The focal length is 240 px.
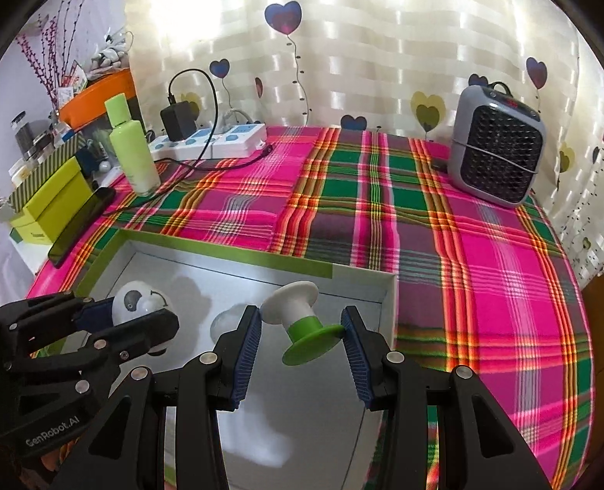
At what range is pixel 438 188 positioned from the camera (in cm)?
24.1

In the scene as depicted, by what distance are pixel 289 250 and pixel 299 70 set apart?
32.9 centimetres

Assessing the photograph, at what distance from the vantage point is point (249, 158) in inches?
12.27

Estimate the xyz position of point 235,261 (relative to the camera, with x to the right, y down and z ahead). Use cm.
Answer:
(-4.6, 1.1, 16.0)

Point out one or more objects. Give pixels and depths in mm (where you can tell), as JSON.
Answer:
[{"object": "bright checked cloth", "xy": [475, 245], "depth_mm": 181}, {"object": "green bottle", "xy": [132, 148], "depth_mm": 233}, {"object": "small grey heater", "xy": [498, 148]}]

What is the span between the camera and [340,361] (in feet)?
0.425

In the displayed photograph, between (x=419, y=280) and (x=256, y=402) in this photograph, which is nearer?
(x=256, y=402)

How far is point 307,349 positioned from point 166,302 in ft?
0.283

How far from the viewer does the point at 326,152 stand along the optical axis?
0.306m

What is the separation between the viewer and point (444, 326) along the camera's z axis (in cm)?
13.6

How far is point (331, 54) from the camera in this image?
0.290 metres

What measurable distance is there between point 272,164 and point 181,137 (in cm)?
18.9

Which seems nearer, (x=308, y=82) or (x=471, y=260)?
(x=471, y=260)

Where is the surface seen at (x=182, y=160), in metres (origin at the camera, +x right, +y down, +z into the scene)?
(-0.193, -0.139, 0.336)

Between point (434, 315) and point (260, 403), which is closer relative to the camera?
point (260, 403)

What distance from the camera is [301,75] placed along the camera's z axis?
33.2 centimetres

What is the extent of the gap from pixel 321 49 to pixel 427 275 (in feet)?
1.195

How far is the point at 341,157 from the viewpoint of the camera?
0.294 meters
